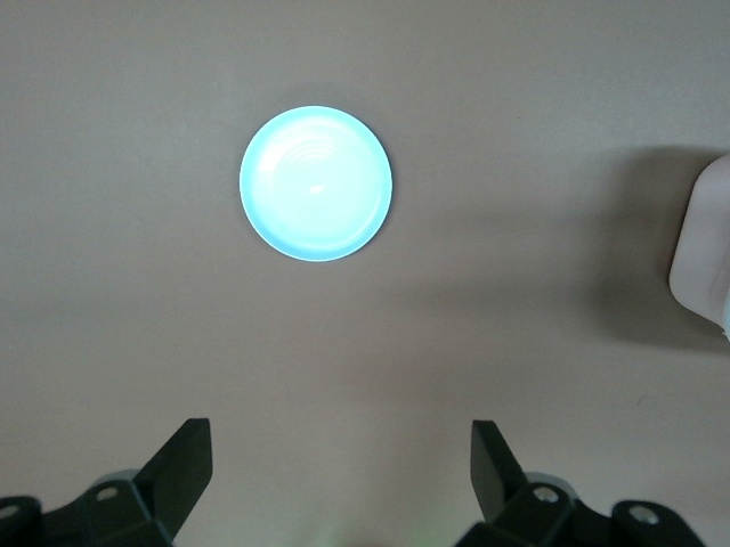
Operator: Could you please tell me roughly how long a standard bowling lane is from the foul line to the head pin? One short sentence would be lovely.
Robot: It is about 18.3 metres, or 60 feet, long.
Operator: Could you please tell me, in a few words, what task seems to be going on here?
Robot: Possibly reaching for tableware
Operator: Would you say the empty blue plate seen at (x=316, y=182) sits under 700 millimetres away from the camera? Answer yes or no.
Robot: Yes
Operator: In this picture, how far from the camera is point (x=379, y=248) in millimeters? A rough figure will do. Spell it out.
Robot: Five hundred seventy-one millimetres
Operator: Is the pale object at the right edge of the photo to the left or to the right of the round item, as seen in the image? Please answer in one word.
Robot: Right
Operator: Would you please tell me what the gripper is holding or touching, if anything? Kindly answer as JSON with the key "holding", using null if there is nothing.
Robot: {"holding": null}
